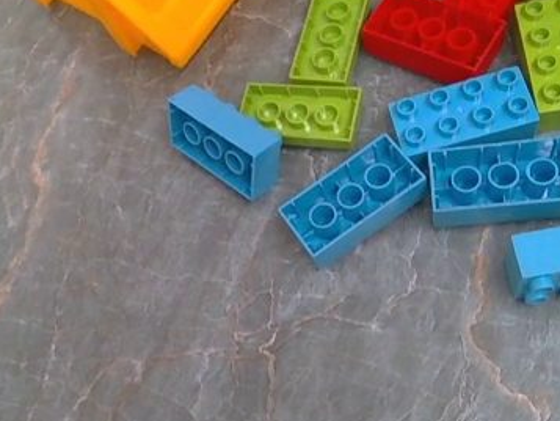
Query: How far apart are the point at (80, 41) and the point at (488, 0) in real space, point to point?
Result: 25.2 cm
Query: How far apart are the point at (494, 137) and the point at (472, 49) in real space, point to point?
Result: 4.8 cm
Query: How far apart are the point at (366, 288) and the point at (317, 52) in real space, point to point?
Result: 13.4 cm
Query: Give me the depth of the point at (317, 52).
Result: 34.5 cm
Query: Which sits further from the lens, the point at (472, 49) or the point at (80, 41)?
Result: the point at (80, 41)
